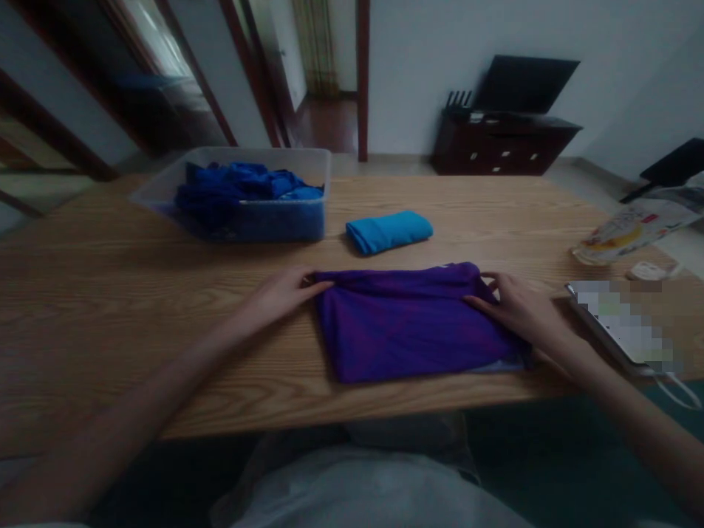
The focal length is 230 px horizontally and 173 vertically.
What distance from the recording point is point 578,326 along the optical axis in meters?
0.34

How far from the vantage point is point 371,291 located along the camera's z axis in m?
0.36

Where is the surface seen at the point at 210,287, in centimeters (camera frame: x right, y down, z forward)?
(-24.2, 5.4, 42.9)

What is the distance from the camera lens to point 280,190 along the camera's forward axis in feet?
1.47

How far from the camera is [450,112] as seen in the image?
5.949ft

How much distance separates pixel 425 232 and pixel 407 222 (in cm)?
5.0

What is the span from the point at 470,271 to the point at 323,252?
29.0 cm

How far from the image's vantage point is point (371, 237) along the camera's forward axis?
17.51 inches

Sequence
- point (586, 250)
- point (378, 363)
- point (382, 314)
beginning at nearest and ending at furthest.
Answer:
point (378, 363)
point (382, 314)
point (586, 250)

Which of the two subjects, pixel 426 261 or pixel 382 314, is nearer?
pixel 382 314

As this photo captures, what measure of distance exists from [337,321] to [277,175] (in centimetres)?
41.2

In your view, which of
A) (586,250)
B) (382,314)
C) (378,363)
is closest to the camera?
(378,363)

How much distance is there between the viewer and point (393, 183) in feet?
2.27

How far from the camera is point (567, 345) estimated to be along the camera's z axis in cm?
24.8

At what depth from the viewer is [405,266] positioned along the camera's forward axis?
42.4 centimetres

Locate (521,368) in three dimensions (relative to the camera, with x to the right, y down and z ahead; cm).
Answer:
(23.8, 19.5, 29.2)

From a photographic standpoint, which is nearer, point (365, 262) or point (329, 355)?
point (329, 355)

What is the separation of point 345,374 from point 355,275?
178 mm

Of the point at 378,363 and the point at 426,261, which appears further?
the point at 426,261

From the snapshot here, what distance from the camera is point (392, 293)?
1.188ft

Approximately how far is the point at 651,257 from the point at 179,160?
3.364 feet

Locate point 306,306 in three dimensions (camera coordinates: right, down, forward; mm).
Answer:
(-70, 89, 378)

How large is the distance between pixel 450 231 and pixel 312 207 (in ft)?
1.05
